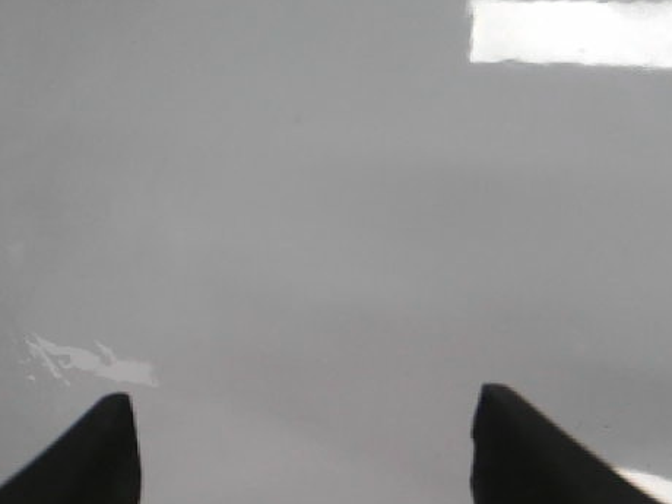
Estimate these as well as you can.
**Question:** I need the actual distance from the spot at <243, 143> to the spot at <354, 157>, not the on-screen one. Use a full sentence.
**Answer:** Measured in 3D, the distance from the spot at <243, 143> to the spot at <354, 157> is 5 centimeters.

**Question:** Determine whether the spot at <354, 157> is located at a distance greater than 70 centimeters from the camera.
**Answer:** no

**Question:** Estimate the camera's range to the spot at <405, 60>. Use a full sentence.
**Answer:** From the viewpoint of this photo, the spot at <405, 60> is 30 centimeters away.

**Question:** Say the depth of the spot at <303, 335>. Use a full sentence.
**Answer:** The spot at <303, 335> lies at roughly 30 centimeters from the camera.

